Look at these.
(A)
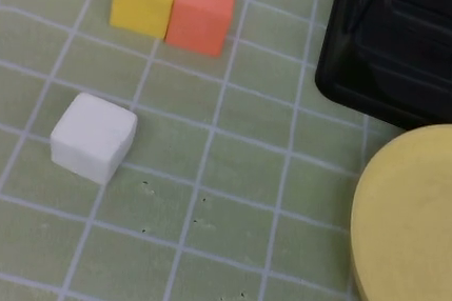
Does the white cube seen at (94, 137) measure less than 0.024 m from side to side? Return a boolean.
false
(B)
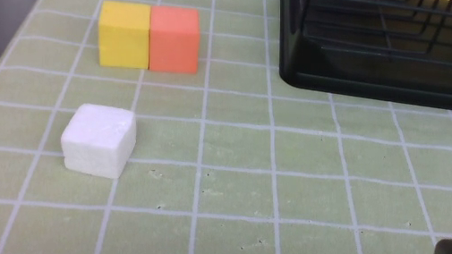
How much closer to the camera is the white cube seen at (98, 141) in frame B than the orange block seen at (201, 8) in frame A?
0.074 m
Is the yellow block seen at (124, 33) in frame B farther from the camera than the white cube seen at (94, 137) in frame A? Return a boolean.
true
